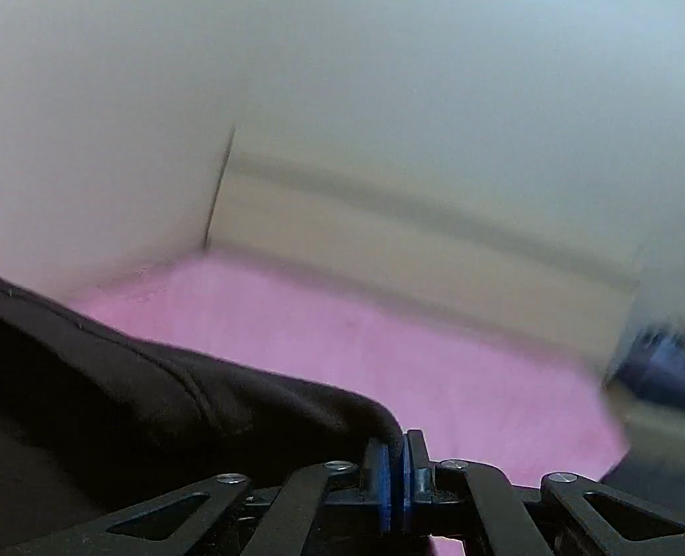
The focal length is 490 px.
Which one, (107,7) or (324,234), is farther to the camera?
(324,234)

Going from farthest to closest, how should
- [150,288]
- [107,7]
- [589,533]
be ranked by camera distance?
1. [150,288]
2. [107,7]
3. [589,533]

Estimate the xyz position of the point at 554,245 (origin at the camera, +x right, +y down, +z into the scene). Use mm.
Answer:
(724, -122, 1562)

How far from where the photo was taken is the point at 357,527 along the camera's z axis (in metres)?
0.091

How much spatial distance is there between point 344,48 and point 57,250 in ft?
3.931

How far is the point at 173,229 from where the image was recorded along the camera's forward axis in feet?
5.240

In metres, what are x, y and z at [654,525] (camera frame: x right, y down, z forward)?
(0.053, 0.041, 0.062)

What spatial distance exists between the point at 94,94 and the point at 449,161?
1160 mm

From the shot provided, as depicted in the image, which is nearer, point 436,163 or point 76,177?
point 76,177

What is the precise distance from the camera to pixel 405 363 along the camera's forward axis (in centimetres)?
118.5

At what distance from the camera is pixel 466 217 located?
163.3 cm

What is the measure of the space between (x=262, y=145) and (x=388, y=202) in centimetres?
54.2

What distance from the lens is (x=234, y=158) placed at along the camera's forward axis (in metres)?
1.810

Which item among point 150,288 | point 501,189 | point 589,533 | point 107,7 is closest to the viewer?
point 589,533

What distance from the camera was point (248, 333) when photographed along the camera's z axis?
3.770 feet

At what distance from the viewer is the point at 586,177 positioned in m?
1.525

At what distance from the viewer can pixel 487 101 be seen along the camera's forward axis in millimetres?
1573

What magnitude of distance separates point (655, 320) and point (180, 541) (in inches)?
74.96

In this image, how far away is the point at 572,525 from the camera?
0.067 metres

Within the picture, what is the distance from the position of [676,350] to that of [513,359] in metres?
0.748

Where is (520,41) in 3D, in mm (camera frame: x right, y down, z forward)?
(606, -862, 1504)

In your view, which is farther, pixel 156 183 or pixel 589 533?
pixel 156 183

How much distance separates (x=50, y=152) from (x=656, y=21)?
1987mm
